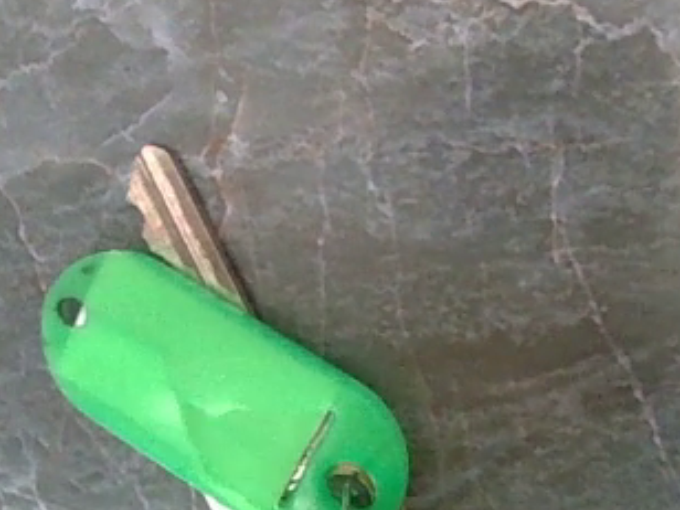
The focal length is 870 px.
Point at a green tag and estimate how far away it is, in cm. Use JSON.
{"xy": [177, 372], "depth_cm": 9.9}
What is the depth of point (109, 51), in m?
0.101
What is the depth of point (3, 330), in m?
0.109
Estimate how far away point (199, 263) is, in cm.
10.1
